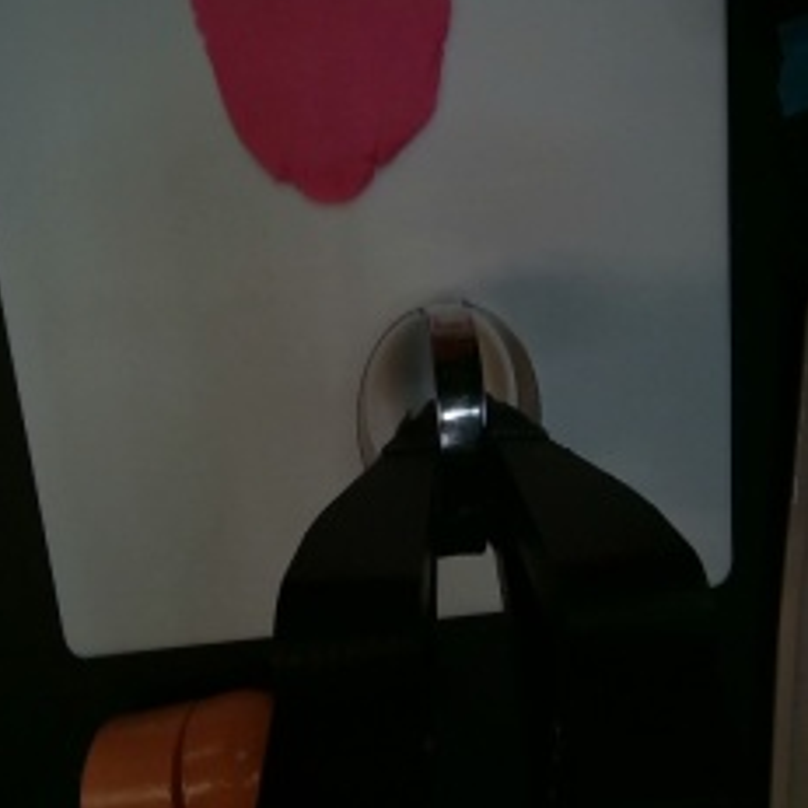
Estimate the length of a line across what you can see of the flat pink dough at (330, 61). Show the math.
Actual span ≈ 8.0 cm
Edge pixels: (211, 61), (442, 61)
Apparent span = 442 - 211 = 231 px
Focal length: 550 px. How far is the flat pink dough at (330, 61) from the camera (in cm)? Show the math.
Distance = focal length × actual span / apparent span = 550 × 8.0 / 231 = 19.0 cm
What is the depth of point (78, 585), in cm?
21.3
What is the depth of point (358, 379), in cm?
20.1
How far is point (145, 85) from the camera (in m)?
0.190
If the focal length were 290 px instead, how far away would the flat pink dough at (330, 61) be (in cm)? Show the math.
Distance = focal length × actual span / apparent span = 290 × 8.0 / 231 = 10.0 cm
